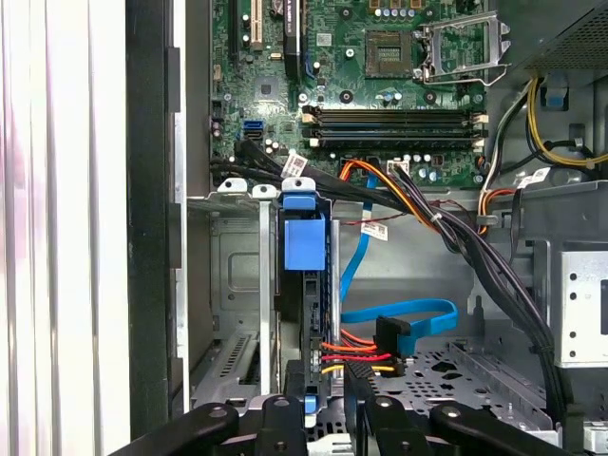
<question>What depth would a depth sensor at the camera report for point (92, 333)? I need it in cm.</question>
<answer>around 35.5cm</answer>
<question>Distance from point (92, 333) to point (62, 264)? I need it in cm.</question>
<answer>around 7.2cm</answer>
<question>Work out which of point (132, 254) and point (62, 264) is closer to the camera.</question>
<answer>point (132, 254)</answer>
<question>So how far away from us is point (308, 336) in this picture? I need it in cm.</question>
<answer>around 20.0cm</answer>
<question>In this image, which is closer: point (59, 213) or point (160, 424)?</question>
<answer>point (160, 424)</answer>
